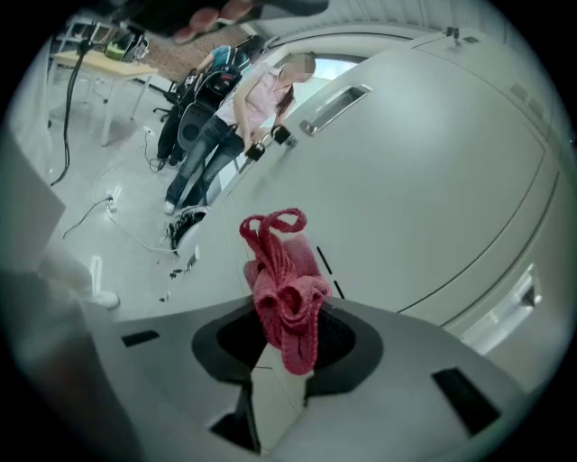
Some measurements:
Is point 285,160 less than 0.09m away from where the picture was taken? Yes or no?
No
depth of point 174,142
Maybe 1.112m.
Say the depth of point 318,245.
Looks like 0.130m.
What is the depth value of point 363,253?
Point 363,253 sits about 0.105m away.
